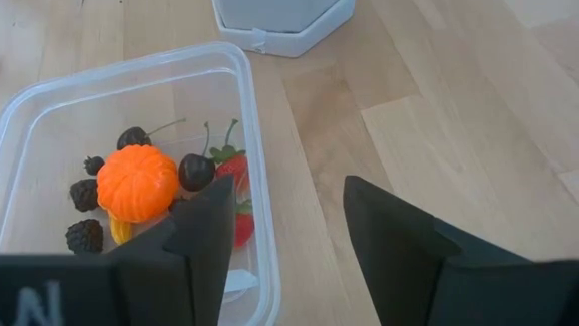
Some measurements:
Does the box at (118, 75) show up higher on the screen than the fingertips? yes
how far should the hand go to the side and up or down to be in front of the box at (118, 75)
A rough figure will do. left by 98mm, up by 24mm
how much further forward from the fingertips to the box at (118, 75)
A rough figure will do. 112mm
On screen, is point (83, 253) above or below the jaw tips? below
